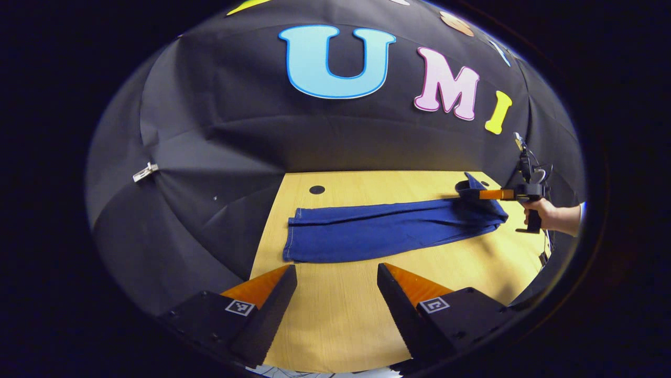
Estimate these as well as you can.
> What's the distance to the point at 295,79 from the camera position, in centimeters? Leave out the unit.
34.6
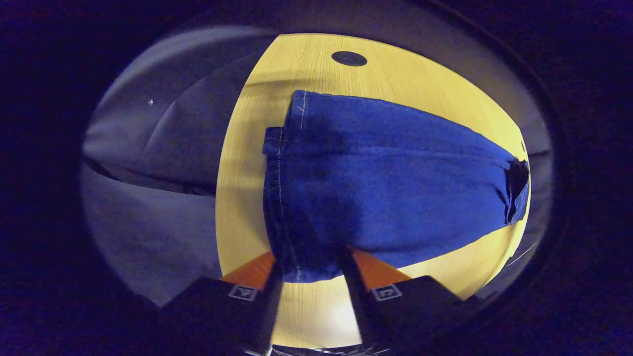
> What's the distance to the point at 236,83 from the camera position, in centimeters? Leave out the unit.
26.1
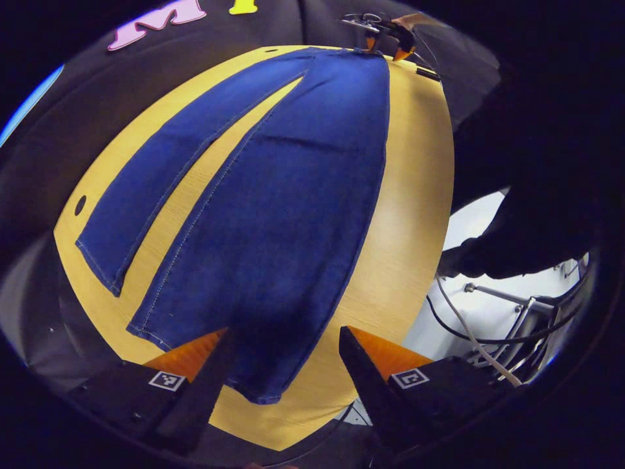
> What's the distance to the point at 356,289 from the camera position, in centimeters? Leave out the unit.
17.5
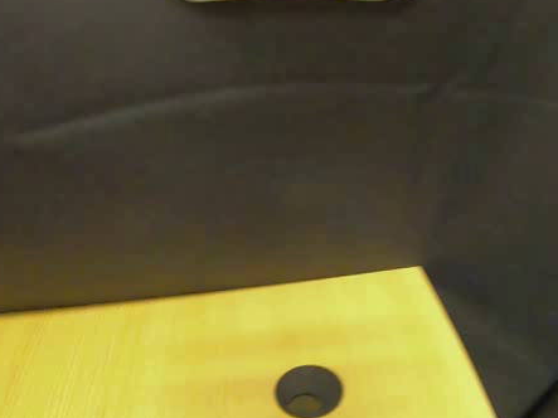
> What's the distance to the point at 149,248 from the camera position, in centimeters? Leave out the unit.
32.1
